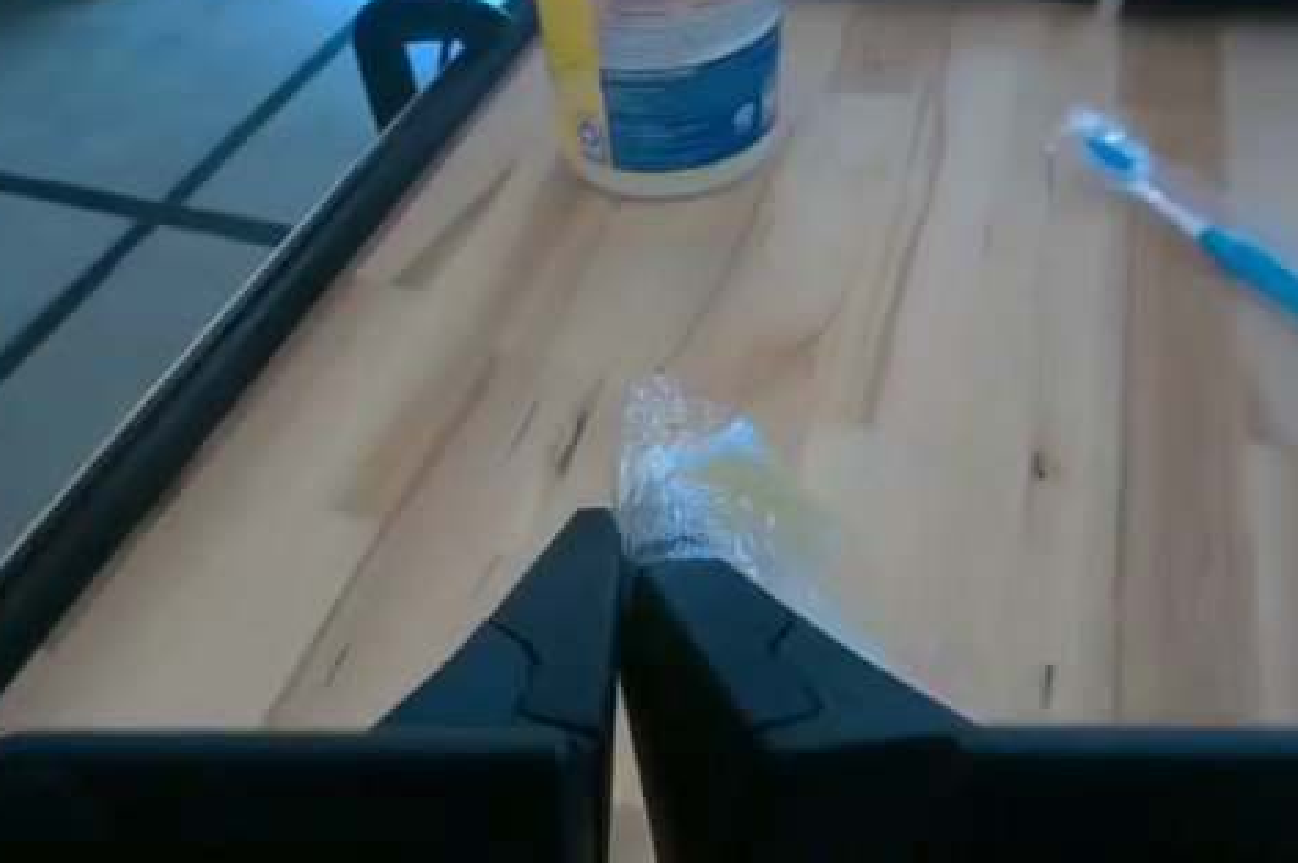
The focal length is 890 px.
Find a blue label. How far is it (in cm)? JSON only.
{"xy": [688, 116], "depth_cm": 38.1}
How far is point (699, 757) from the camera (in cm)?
7.1
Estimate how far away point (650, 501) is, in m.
0.101
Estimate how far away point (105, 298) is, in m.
1.883
